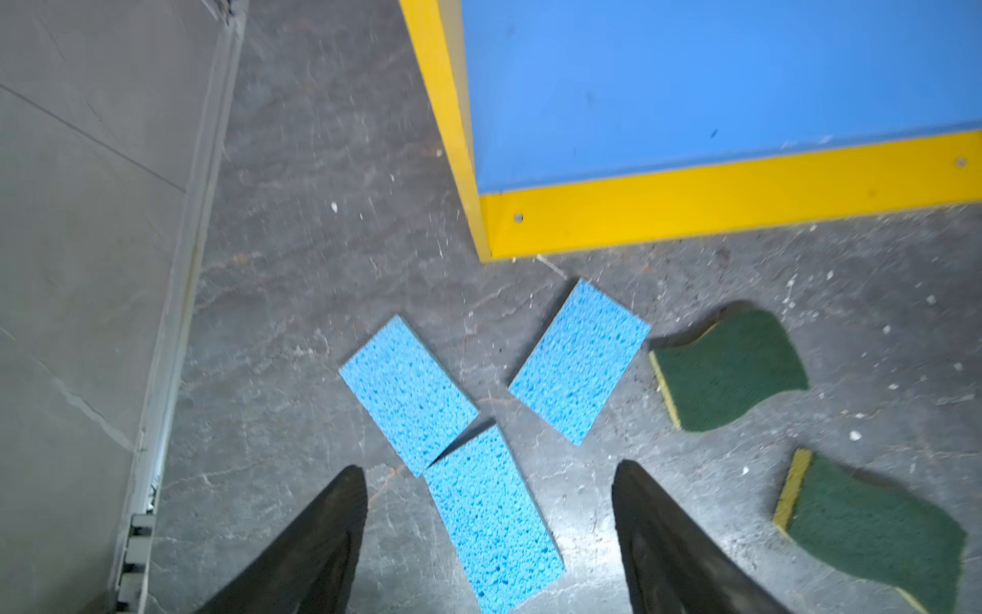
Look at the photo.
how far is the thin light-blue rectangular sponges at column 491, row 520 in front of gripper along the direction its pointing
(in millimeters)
116 millimeters

